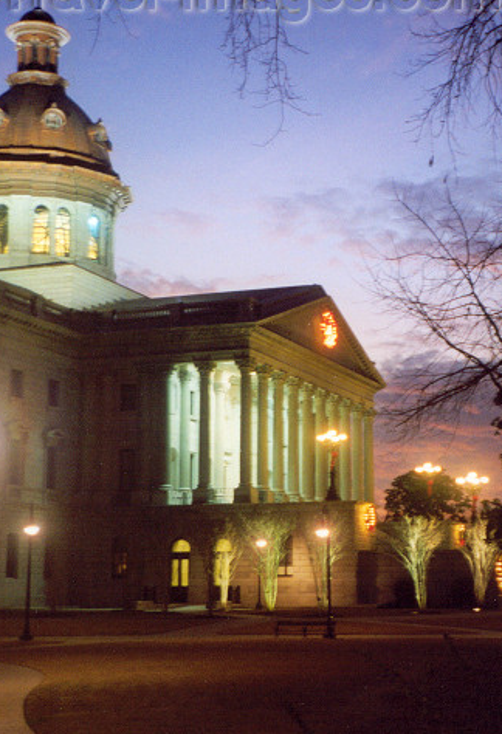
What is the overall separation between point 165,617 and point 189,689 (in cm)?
3705

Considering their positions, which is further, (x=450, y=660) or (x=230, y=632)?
(x=230, y=632)

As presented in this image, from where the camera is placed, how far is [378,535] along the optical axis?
76304mm

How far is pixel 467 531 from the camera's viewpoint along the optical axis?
6878 cm

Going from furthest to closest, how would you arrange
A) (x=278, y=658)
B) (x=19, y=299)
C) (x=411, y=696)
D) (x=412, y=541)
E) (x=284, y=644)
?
(x=19, y=299)
(x=412, y=541)
(x=284, y=644)
(x=278, y=658)
(x=411, y=696)

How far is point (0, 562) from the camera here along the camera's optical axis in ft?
240

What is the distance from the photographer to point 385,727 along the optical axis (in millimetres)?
17053

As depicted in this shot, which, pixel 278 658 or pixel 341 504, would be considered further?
pixel 341 504

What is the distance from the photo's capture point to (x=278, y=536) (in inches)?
2655

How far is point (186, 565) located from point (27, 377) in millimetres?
16197

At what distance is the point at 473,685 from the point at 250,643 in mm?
20714

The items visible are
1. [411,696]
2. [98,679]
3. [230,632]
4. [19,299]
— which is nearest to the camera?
[411,696]

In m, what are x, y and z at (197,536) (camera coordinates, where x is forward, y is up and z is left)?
(78.49, -11.05, 3.48)

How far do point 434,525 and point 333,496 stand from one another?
6.71m

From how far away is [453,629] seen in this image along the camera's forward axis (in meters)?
45.8

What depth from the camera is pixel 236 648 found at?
36.0 m

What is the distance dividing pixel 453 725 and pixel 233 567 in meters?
54.0

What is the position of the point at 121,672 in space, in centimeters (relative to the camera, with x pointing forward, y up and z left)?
(2712, -688, 291)

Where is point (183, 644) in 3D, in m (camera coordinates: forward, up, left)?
(37.99, -8.77, 2.12)

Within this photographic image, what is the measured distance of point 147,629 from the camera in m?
48.7

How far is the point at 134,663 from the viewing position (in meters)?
29.9

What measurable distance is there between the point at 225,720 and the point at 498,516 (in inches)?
2092

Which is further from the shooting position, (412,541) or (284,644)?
(412,541)
